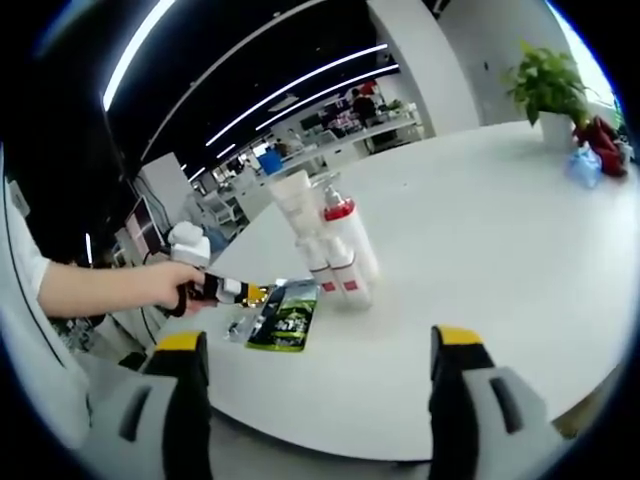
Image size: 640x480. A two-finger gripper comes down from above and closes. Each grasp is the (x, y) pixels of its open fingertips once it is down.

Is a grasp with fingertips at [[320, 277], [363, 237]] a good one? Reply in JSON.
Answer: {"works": false, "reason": "blocked"}

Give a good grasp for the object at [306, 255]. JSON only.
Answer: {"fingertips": [[297, 267], [356, 248]]}

